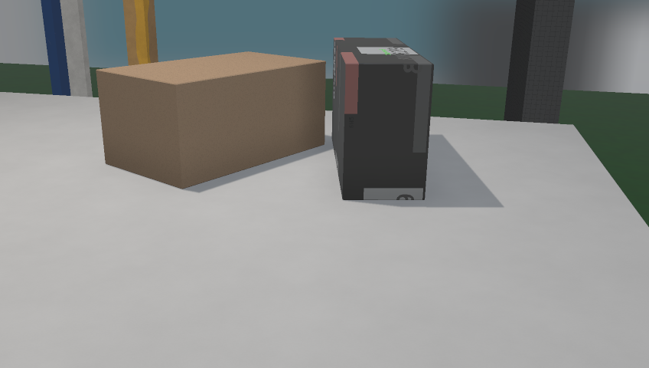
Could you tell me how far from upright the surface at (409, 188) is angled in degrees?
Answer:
0°
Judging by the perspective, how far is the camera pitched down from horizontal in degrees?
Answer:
19°
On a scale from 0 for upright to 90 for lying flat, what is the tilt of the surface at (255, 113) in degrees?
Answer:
0°
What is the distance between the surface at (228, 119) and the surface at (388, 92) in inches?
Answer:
6.2 inches
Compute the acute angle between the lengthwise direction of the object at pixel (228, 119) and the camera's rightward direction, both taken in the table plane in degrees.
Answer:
51°
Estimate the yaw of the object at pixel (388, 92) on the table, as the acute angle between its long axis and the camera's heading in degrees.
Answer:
2°
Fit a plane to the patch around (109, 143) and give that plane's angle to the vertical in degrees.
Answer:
0°
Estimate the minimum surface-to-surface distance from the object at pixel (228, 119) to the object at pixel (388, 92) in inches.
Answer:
0.4 inches
